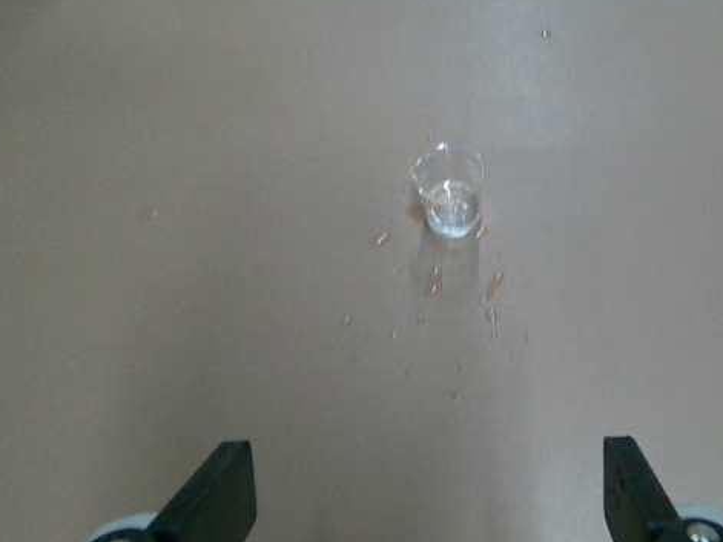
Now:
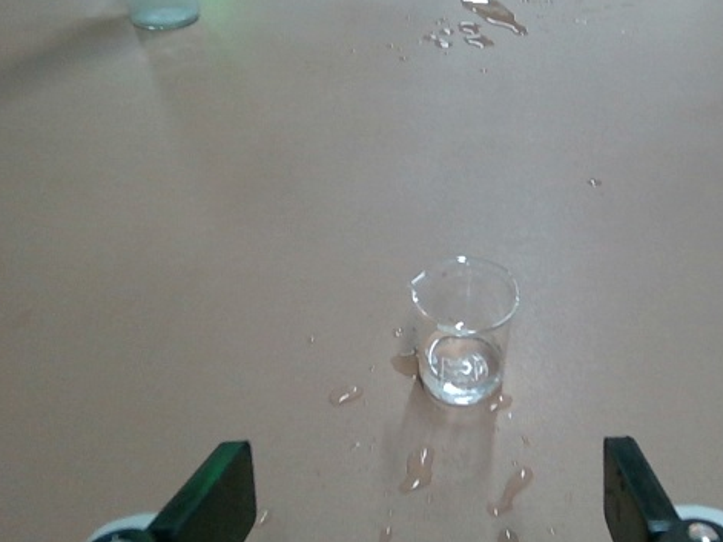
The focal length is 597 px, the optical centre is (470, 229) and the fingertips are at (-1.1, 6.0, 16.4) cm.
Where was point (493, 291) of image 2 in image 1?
[467, 167]
